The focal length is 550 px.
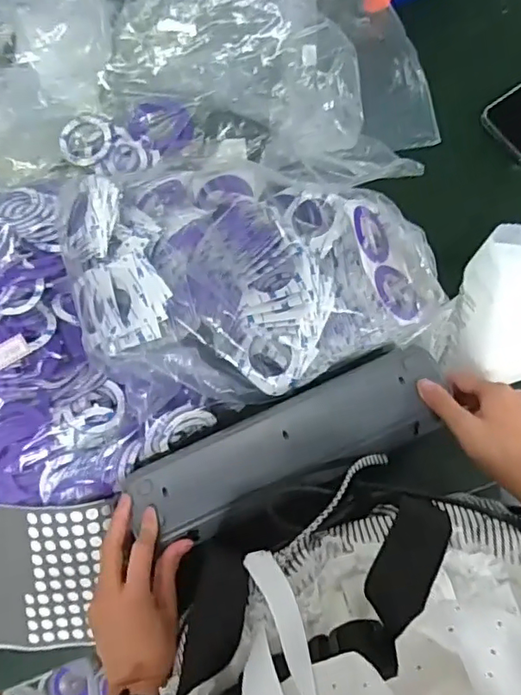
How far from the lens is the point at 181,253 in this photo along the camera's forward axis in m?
0.517

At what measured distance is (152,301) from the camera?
0.477 m

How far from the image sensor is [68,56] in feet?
2.064

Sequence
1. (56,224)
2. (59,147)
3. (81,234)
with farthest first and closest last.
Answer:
(59,147) → (56,224) → (81,234)

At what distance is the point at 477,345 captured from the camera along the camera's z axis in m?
0.533

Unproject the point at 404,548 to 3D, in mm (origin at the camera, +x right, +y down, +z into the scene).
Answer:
(82, 114, 312)

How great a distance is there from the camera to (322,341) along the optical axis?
20.57 inches

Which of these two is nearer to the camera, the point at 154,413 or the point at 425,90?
the point at 154,413

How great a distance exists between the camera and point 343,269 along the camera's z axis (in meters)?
0.542

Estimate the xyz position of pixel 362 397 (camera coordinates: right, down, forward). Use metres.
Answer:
(0.101, 0.050, 0.543)

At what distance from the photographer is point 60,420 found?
0.534 m

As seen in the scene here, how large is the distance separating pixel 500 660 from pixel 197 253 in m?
0.403

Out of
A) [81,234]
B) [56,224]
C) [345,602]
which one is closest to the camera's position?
[345,602]

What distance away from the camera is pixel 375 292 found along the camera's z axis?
536mm

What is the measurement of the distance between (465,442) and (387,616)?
195mm

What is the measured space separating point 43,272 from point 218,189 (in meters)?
0.197

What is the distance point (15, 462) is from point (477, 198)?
570 millimetres

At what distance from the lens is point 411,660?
23.9 cm

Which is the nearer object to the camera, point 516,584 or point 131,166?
point 516,584

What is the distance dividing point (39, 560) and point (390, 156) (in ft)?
1.701

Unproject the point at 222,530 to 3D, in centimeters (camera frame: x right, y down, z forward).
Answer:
(-3.4, 16.6, 49.6)

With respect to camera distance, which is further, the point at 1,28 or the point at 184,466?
the point at 1,28

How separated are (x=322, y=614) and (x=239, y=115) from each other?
1.739 feet
